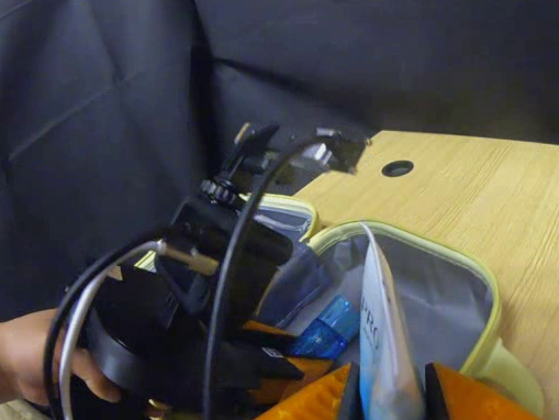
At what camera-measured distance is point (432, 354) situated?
0.25m

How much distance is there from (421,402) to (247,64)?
78.5cm

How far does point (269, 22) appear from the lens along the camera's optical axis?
60.7cm

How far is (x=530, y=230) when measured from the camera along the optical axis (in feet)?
1.01

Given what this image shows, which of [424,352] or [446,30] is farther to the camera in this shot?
[446,30]

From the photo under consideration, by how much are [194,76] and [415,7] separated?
54.3cm

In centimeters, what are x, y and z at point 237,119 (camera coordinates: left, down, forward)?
(11.1, -24.4, 83.0)

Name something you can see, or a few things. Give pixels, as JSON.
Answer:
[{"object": "suitcase", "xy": [488, 305]}, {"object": "pale blue-white tube", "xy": [383, 335]}]

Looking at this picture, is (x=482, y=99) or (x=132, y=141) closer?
(x=482, y=99)

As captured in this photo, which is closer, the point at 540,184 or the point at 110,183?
the point at 540,184

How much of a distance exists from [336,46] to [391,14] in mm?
135

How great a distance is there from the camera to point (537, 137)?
39.5cm

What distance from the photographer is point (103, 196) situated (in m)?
0.93

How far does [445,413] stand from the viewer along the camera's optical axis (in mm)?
87

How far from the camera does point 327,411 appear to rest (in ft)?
0.34

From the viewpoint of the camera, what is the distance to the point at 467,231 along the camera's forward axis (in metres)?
0.36

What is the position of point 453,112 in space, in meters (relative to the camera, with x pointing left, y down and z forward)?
(-0.261, -0.177, 0.482)

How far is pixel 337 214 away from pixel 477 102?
0.924ft
